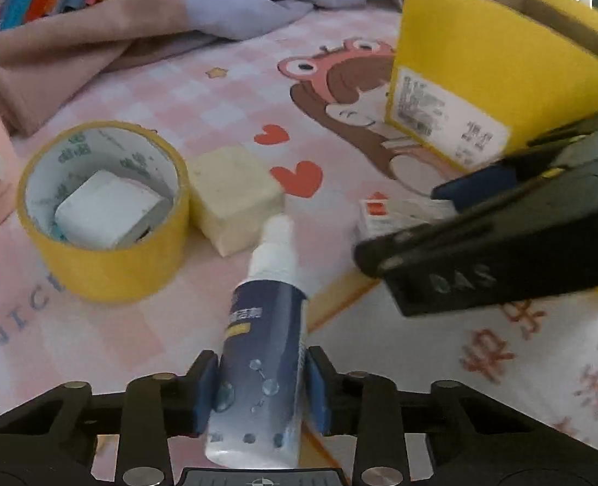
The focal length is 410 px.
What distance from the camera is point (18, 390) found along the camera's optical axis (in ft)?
0.497

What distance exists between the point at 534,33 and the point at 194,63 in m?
0.292

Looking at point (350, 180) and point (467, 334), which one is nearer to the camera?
point (467, 334)

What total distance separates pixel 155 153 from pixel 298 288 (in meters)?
0.102

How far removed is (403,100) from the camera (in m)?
0.272

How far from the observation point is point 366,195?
24.4 centimetres

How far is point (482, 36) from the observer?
198 mm

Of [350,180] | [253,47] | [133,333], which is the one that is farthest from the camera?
[253,47]

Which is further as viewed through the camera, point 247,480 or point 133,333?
point 133,333

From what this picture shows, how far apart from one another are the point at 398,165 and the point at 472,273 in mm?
169

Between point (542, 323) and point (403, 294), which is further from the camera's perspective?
point (542, 323)

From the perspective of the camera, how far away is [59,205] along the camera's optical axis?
7.54 inches

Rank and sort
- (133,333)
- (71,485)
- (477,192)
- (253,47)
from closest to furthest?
(71,485), (133,333), (477,192), (253,47)

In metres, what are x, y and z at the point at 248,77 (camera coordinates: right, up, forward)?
(-0.041, 0.144, 0.332)

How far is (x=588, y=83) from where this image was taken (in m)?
0.162

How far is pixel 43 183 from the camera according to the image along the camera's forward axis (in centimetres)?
17.8

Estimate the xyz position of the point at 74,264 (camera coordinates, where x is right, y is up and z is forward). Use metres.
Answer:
(-0.096, -0.009, 0.157)

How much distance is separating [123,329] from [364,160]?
0.595ft

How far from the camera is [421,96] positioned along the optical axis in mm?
258

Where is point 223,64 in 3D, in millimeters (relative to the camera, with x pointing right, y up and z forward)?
(-67, 166, 348)

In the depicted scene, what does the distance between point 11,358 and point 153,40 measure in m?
0.319

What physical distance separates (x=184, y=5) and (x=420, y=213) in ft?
0.958

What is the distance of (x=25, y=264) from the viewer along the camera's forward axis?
0.197 metres
